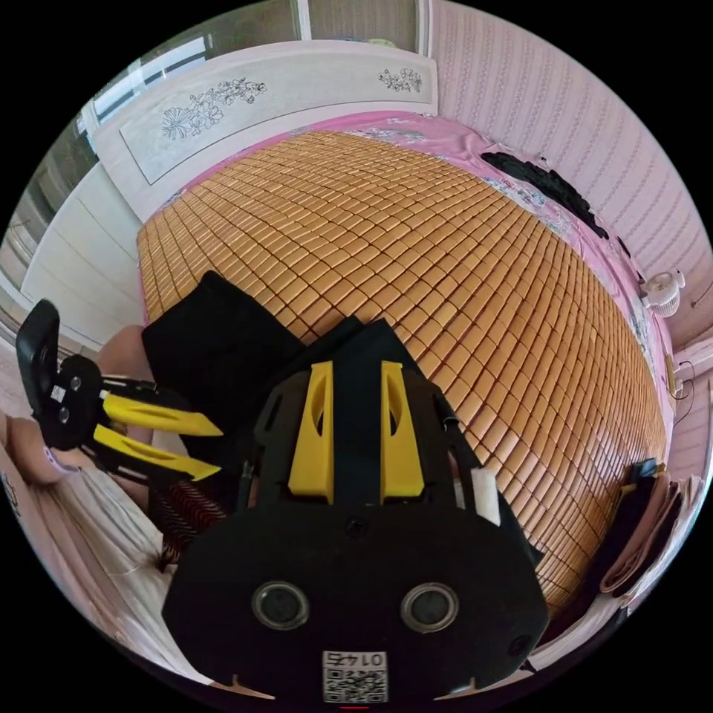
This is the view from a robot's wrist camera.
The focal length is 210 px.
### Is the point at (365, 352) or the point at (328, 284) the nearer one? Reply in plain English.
Looking at the point at (365, 352) and the point at (328, 284), the camera sits closer to the point at (365, 352).

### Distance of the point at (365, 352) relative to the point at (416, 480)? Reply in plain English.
The segment joining the point at (416, 480) and the point at (365, 352) has a length of 17.9cm.

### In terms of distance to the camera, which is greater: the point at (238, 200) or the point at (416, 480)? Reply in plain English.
Out of the point at (238, 200) and the point at (416, 480), the one further from the camera is the point at (238, 200).

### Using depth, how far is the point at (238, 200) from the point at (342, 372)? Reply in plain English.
The vector from the point at (238, 200) to the point at (342, 372) has a length of 50.4cm.

